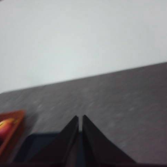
Which one's nearer, point x=114, y=82 or the basket at x=14, y=122?
A: the basket at x=14, y=122
B: point x=114, y=82
Answer: A
Depth to the dark tray at x=37, y=146, please.
A: 75.9 cm
B: 51.5 cm
Answer: B
depth of point x=46, y=134
A: 185.6 cm
B: 100.3 cm
C: 54.2 cm
D: 343.4 cm
Answer: C
Is point x=42, y=69 or point x=101, y=135 the nearer one?
A: point x=42, y=69
B: point x=101, y=135
Answer: B
What's the distance from my viewpoint to point x=153, y=82?
A: 517.6 cm
B: 60.1 cm
C: 123.2 cm
D: 252.5 cm
Answer: B
For this image, is point x=39, y=39 less than 100 cm away from the camera?
A: No
B: Yes
Answer: B
Estimate depth: point x=69, y=10.
A: 67.3 cm
B: 135.2 cm
Answer: A
